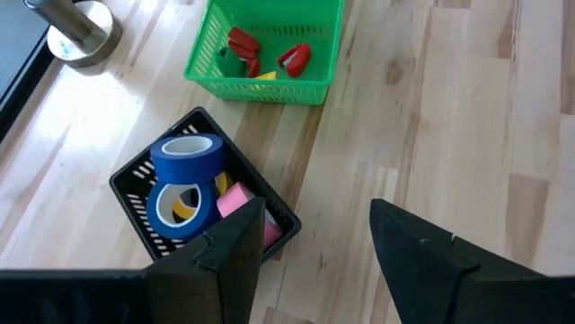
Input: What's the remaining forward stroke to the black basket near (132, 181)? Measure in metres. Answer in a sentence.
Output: Moving straight along its axis, the tool tip reaches the level of the black basket near (132, 181) after 0.165 m.
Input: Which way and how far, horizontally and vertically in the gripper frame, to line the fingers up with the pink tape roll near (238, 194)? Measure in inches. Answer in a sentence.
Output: In the gripper's own frame, pointing the fingers straight at the pink tape roll near (238, 194) calls for a shift of 2.1 in left and 2.0 in down.
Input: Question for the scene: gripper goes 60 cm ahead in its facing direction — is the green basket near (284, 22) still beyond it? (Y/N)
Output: N.
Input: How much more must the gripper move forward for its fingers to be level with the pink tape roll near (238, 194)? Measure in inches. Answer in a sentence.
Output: The forward distance from the fingertips along the gripper's axis to the pink tape roll near (238, 194) is 4.9 in.
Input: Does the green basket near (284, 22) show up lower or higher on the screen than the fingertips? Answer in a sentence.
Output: In the image, the green basket near (284, 22) appears higher than the fingertips.
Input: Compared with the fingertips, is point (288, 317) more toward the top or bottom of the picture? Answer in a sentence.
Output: Point (288, 317) is closer to the bottom edge than the fingertips.
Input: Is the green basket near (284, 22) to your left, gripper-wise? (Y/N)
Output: Y.
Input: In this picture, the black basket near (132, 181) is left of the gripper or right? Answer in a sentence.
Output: Compared with the jaws, the black basket near (132, 181) is off to the left.
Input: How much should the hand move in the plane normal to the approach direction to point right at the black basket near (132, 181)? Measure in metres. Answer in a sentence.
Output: To line the gripper up with the black basket near (132, 181) in its own frame, it should move 0.166 m left and 0.057 m down.
